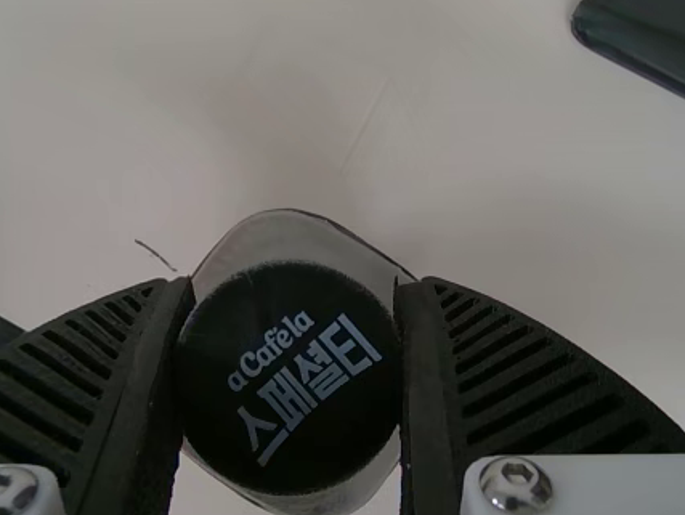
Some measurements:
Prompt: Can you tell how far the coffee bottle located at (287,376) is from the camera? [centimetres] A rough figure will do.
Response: Close to 10 centimetres.

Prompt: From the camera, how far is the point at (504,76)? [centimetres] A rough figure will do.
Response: 29 centimetres, roughly.

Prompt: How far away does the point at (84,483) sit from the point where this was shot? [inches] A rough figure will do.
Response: That's 3 inches.

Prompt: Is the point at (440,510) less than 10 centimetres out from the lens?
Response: Yep

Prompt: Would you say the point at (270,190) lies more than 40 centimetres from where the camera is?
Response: Nope

